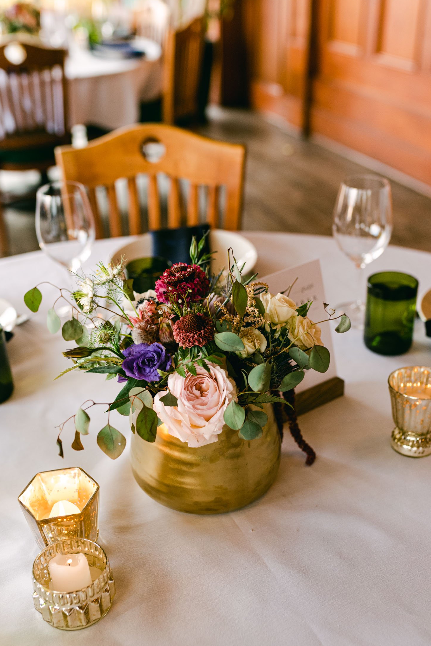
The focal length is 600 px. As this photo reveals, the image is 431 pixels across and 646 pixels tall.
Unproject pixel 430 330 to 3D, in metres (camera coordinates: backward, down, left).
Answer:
(-0.92, 0.01, -0.33)

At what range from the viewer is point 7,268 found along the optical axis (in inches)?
47.2

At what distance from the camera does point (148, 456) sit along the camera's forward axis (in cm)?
64

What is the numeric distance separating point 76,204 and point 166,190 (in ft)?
9.75

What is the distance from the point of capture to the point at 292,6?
4.58 metres

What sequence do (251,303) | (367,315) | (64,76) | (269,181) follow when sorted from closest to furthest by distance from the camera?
(251,303)
(367,315)
(64,76)
(269,181)

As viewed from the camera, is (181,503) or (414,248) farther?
(414,248)

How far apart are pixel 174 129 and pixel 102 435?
109 centimetres

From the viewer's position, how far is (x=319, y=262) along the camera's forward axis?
32.7 inches

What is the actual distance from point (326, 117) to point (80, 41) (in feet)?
6.28

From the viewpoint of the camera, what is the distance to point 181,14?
5.19m

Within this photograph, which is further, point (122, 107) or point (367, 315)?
point (122, 107)

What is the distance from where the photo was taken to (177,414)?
535 millimetres

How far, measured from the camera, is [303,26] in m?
4.50

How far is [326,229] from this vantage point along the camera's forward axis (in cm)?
328

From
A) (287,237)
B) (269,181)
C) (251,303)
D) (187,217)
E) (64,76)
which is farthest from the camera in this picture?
(269,181)

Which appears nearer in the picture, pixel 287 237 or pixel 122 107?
pixel 287 237

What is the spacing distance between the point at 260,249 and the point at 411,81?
114 inches

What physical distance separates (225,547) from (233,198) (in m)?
1.00

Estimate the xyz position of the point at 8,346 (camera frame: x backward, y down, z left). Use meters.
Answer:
(-0.97, 0.04, 0.34)

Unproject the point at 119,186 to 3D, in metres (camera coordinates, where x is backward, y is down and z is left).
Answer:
(-4.07, -0.93, 0.65)

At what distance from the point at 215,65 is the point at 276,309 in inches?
219

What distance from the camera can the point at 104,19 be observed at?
4212mm
